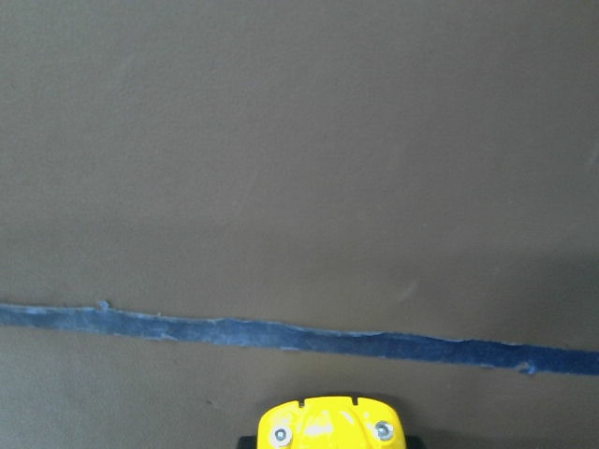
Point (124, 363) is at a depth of 145mm.
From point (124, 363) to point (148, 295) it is 26mm.
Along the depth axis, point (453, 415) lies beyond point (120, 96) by 31mm.
